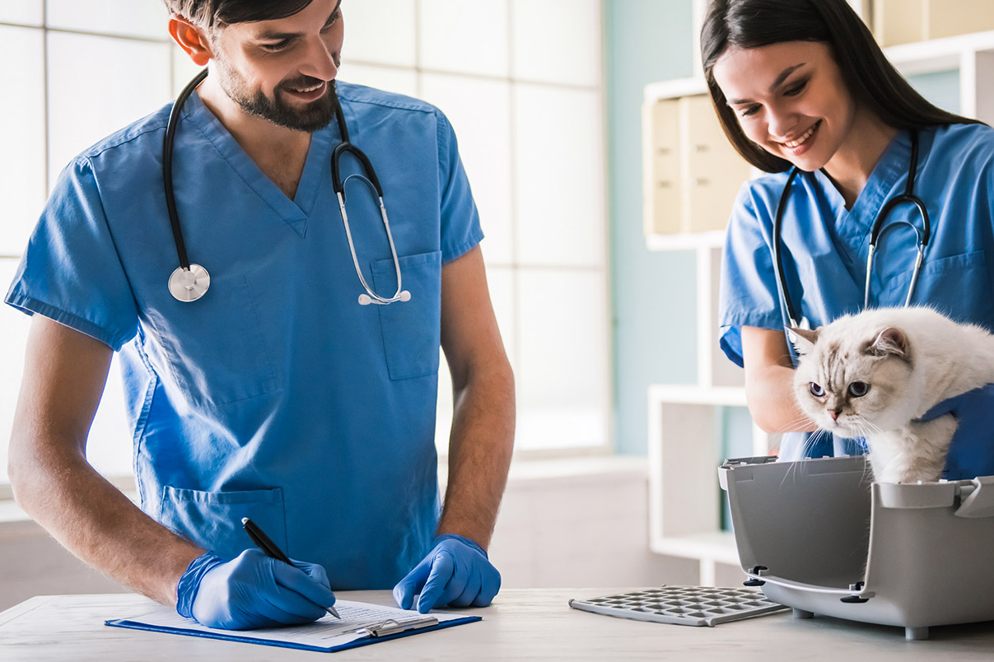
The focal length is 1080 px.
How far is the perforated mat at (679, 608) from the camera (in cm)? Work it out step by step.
Endpoints: (569, 605), (788, 607)
Actual size ≈ 24.9 cm
Apparent size = √((788 - 569)² + (607 - 605)²) = 219 px
Depth = focal length × actual size / apparent size = 1080 × 24.9 / 219 = 122.8 cm
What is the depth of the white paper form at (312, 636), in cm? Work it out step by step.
Endpoints: (106, 622), (479, 618)
Actual size ≈ 40.2 cm
Apparent size = √((479 - 106)² + (622 - 618)²) = 373 px
Depth = focal length × actual size / apparent size = 1080 × 40.2 / 373 = 116.4 cm
